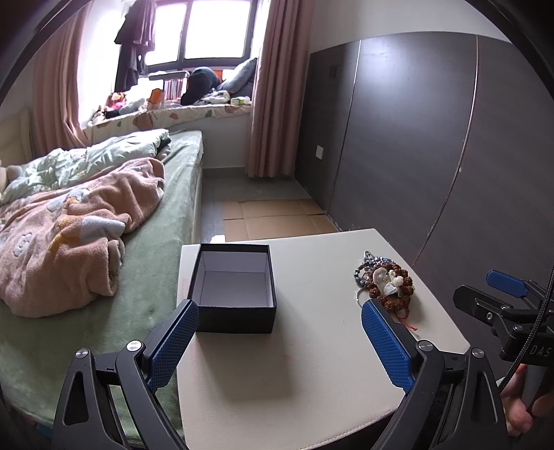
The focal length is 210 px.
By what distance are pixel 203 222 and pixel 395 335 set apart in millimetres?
1248

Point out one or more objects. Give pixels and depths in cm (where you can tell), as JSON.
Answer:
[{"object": "black box", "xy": [235, 290], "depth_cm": 30.7}, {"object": "bed", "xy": [162, 249], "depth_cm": 36.0}, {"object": "pink blanket", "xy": [65, 235]}, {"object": "cream table", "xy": [311, 373], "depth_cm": 21.8}]

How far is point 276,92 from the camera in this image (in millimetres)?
1304

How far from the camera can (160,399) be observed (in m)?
0.162

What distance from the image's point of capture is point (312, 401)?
18.8cm

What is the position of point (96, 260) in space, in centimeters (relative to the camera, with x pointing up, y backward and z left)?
(-2.9, -23.3, 27.5)

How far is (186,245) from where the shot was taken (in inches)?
14.75

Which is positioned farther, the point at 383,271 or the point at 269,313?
the point at 383,271

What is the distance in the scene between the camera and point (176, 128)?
137.2cm

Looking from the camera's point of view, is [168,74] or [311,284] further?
[168,74]

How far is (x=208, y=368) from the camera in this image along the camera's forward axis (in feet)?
0.680

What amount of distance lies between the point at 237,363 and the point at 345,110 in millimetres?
1292

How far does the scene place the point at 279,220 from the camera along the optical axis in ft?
4.292

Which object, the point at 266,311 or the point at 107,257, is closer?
the point at 266,311

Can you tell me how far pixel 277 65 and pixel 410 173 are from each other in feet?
4.072

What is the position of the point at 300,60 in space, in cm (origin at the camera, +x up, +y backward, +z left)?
(136.1, -118.0, -16.6)

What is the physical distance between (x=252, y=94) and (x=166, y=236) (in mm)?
1611

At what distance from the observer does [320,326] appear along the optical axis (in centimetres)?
27.6
